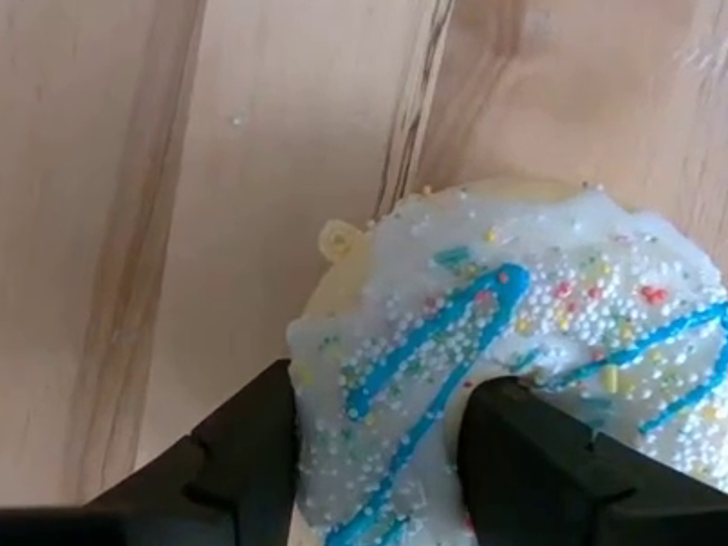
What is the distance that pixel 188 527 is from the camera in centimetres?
4.3

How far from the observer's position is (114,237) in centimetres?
11.2

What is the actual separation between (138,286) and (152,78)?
0.04 m

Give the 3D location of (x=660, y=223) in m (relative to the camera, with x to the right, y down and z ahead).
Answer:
(0.045, -0.008, 0.092)

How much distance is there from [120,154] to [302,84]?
3.7 cm

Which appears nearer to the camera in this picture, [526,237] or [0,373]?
[526,237]

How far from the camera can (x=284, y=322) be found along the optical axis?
0.12 m

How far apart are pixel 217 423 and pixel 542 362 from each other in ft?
0.16

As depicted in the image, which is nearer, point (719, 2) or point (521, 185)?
point (521, 185)

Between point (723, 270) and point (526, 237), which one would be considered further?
point (723, 270)

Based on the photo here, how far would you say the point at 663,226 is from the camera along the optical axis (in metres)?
0.09

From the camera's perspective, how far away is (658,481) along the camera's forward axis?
0.209 feet

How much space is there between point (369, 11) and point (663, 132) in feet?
0.20

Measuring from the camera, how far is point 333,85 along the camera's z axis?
0.11 meters

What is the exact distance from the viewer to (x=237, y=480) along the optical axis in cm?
6.2

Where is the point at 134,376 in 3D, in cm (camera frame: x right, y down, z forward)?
(-4.7, 2.1, 11.7)

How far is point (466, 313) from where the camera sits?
8.5 centimetres

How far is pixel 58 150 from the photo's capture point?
109 millimetres

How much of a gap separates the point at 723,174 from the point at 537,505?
8.4 cm

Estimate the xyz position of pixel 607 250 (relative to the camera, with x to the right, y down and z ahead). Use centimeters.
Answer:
(3.5, -0.3, 8.8)

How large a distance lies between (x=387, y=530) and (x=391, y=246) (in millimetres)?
43
